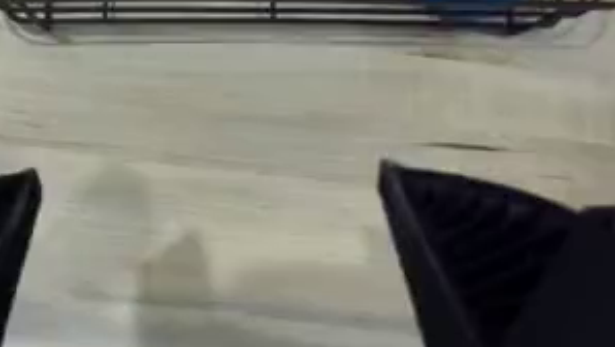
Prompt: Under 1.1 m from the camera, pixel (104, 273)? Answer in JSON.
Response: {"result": true}

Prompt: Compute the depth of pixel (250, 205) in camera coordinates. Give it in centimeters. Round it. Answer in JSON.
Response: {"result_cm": 48}

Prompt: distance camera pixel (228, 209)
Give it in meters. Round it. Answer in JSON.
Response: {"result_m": 0.48}

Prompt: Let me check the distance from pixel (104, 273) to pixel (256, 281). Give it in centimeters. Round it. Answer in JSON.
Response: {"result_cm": 9}

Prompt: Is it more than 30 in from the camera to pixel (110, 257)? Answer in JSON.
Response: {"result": false}

